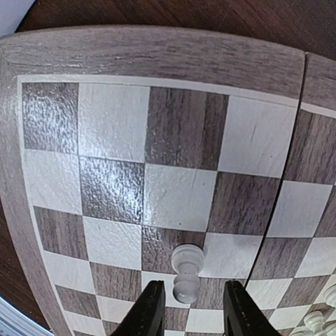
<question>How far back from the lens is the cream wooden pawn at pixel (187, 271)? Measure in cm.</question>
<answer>9.6cm</answer>
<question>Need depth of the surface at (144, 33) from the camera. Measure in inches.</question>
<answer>3.1in</answer>
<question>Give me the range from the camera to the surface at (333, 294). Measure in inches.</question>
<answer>4.5in</answer>
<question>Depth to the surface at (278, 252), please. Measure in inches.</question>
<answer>4.3in</answer>
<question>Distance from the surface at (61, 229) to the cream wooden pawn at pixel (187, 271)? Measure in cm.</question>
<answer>6.8cm</answer>
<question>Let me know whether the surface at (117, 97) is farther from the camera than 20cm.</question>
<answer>no</answer>
